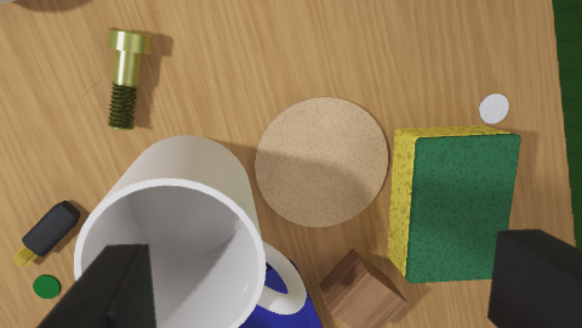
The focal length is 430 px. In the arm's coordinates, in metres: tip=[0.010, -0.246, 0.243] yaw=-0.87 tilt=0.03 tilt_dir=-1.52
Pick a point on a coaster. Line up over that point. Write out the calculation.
Coaster: pixel (320, 162)
Where the gripper would land: (259, 139)
Offset right in the picture: about 0.039 m
Offset up in the picture: about -0.016 m
Picture right, in the arm's axes = (cos(yaw), sin(yaw)) = (cos(-0.87), sin(-0.87)) = (0.645, -0.764)
Picture up, in the arm's axes = (-sin(yaw), cos(yaw)) = (0.764, 0.645)
Move = offset right * picture right + offset up * picture up = 0.039 * (0.645, -0.764) + (-0.016) * (0.764, 0.645) = (0.013, -0.040) m
Goal = tip + move = (0.010, -0.246) + (0.013, -0.040) = (0.023, -0.286) m
Distance to move = sqrt(0.013^2 + (-0.040)^2) = 0.042 m
Already lined up (within 0.02 m)? 0.042 >= 0.02, so no
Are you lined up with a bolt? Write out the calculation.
Bolt: pixel (125, 74)
Where the gripper would land: (259, 139)
Offset right in the picture: about -0.077 m
Offset up in the picture: about 0.044 m
Picture right, in the arm's axes = (cos(yaw), sin(yaw)) = (cos(-0.87), sin(-0.87)) = (0.645, -0.764)
Picture up, in the arm's axes = (-sin(yaw), cos(yaw)) = (0.764, 0.645)
Move = offset right * picture right + offset up * picture up = -0.077 * (0.645, -0.764) + 0.044 * (0.764, 0.645) = (-0.016, 0.087) m
Goal = tip + move = (0.010, -0.246) + (-0.016, 0.087) = (-0.006, -0.159) m
Distance to move = sqrt((-0.016)^2 + 0.087^2) = 0.088 m
Lined up (within 0.02 m)? 0.088 >= 0.02, so no
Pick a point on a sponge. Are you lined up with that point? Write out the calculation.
Sponge: pixel (450, 201)
Where the gripper would land: (259, 139)
Offset right in the picture: about 0.109 m
Offset up in the picture: about -0.034 m
Picture right, in the arm's axes = (cos(yaw), sin(yaw)) = (cos(-0.87), sin(-0.87)) = (0.645, -0.764)
Picture up, in the arm's axes = (-sin(yaw), cos(yaw)) = (0.764, 0.645)
Move = offset right * picture right + offset up * picture up = 0.109 * (0.645, -0.764) + (-0.034) * (0.764, 0.645) = (0.044, -0.105) m
Goal = tip + move = (0.010, -0.246) + (0.044, -0.105) = (0.054, -0.351) m
Distance to move = sqrt(0.044^2 + (-0.105)^2) = 0.114 m
Lined up (within 0.02 m)? 0.114 >= 0.02, so no
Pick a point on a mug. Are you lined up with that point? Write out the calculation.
Mug: pixel (192, 241)
Where the gripper would land: (259, 139)
Offset right in the picture: about -0.048 m
Offset up in the picture: about -0.067 m
Picture right, in the arm's axes = (cos(yaw), sin(yaw)) = (cos(-0.87), sin(-0.87)) = (0.645, -0.764)
Picture up, in the arm's axes = (-sin(yaw), cos(yaw)) = (0.764, 0.645)
Move = offset right * picture right + offset up * picture up = -0.048 * (0.645, -0.764) + (-0.067) * (0.764, 0.645) = (-0.082, -0.007) m
Goal = tip + move = (0.010, -0.246) + (-0.082, -0.007) = (-0.072, -0.253) m
Distance to move = sqrt((-0.082)^2 + (-0.007)^2) = 0.082 m
Lined up (within 0.02 m)? 0.082 >= 0.02, so no
